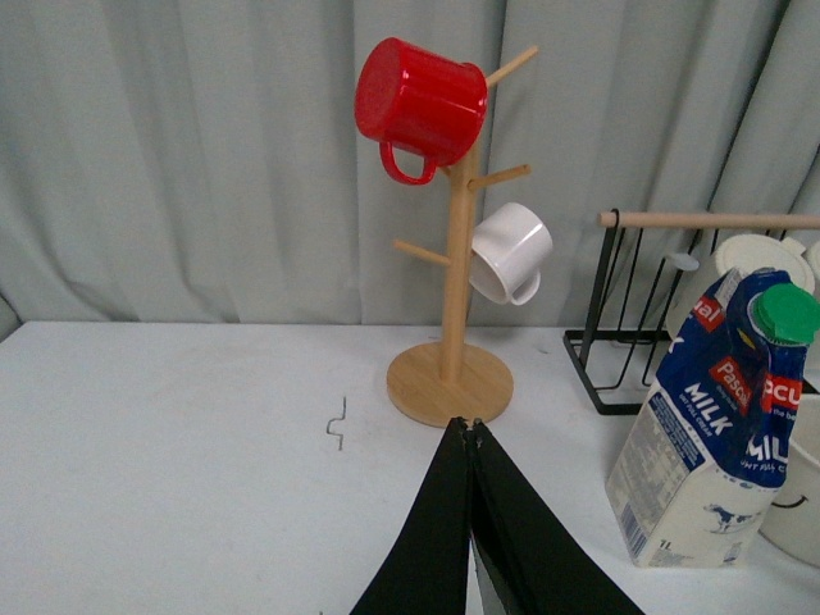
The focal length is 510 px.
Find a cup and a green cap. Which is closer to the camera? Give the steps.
Cup: at (510, 242), depth ≈ 44.6 cm
Green cap: at (787, 313), depth ≈ 26.0 cm
Compare the depths: 26.0 < 44.6
Closer to the camera: green cap
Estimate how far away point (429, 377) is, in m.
0.515
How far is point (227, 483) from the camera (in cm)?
41.4
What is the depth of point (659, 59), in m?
0.450
